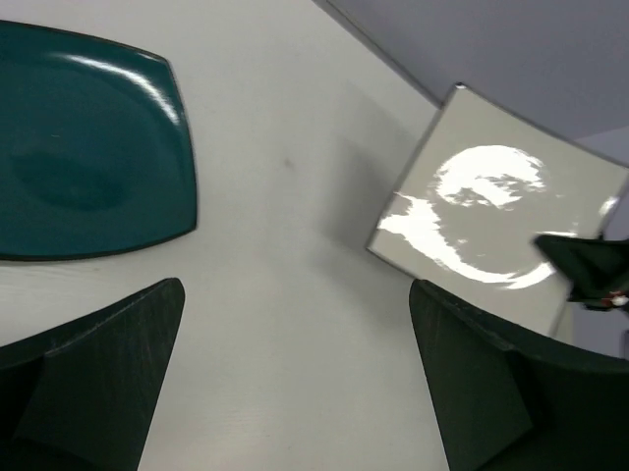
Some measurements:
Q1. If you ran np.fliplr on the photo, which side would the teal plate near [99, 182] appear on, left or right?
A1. Right.

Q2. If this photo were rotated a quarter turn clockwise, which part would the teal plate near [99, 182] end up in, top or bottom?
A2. Top.

